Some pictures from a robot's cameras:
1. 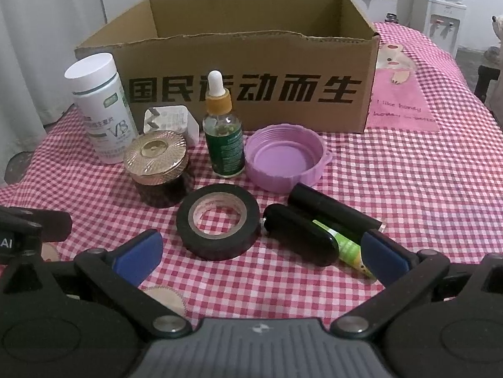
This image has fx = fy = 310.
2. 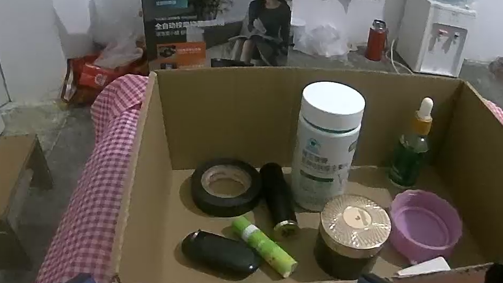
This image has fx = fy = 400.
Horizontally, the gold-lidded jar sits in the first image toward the left.
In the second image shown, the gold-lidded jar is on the right.
